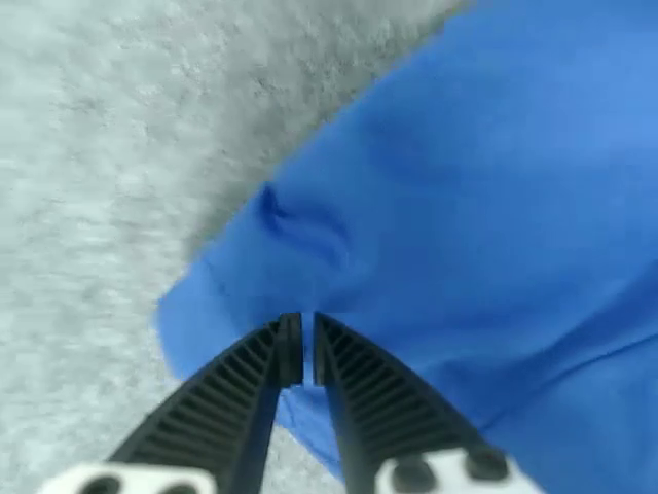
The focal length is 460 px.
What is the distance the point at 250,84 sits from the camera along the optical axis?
161mm

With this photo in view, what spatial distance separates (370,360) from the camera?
0.352ft

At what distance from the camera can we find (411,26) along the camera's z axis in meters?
0.153

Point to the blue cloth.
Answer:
[462, 206]

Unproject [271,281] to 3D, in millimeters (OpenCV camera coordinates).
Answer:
(-18, 11, 145)

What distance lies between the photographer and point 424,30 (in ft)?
0.501

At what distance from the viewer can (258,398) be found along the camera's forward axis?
0.095 meters

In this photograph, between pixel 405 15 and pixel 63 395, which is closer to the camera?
pixel 405 15

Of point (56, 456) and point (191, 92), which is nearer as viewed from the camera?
point (191, 92)

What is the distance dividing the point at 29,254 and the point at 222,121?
9.1 cm

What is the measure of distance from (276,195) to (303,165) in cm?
1.3

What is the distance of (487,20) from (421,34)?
0.023m

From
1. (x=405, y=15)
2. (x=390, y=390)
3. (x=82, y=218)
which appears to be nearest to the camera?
(x=390, y=390)

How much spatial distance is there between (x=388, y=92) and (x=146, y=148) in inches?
3.48

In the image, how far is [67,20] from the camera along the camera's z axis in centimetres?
16.6

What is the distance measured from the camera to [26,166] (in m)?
0.173

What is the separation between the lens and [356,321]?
0.480 feet

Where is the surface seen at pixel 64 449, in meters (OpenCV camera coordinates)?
(-0.106, 0.081, 0.187)
